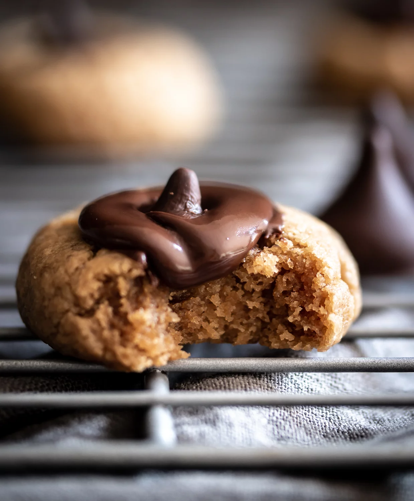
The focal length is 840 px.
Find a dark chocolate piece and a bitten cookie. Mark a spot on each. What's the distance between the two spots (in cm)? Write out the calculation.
Dark chocolate piece: at (183, 227), depth ≈ 11.7 cm
Bitten cookie: at (164, 302), depth ≈ 12.0 cm
Difference across the image ≈ 1.1 cm
Depth difference = 12.0 − 11.7 = 0.3 cm
Total distance = √(difference across the image² + depth difference²) = √(1.1² + 0.3²) = 1.1 cm
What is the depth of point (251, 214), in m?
0.123
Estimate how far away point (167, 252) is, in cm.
11.5
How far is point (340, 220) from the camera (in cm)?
15.8
